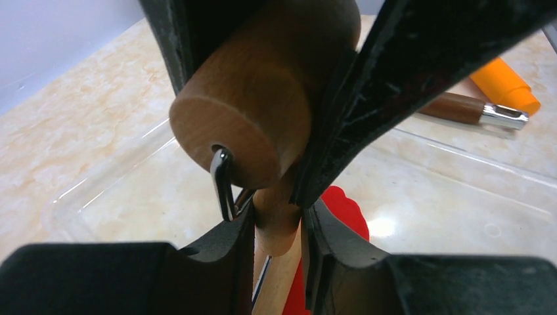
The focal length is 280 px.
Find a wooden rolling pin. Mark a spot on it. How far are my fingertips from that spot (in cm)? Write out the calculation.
Where the fingertips would meet: pixel (283, 194), depth: about 14.9 cm
Wooden rolling pin: pixel (248, 100), depth: about 5.2 cm
Ahead = object depth - fingertip depth = 5.2 - 14.9 = -9.7 cm
Right of the fingertips: about -0.6 cm
Down from the fingertips: about -3.0 cm
Straight-line distance = sqrt(ahead^2 + right^2 + down^2) = sqrt((-9.7)^2 + (-0.6)^2 + (-3.0)^2) = 10.2 cm
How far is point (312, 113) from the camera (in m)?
0.061
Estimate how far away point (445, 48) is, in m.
0.036
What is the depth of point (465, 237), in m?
0.211
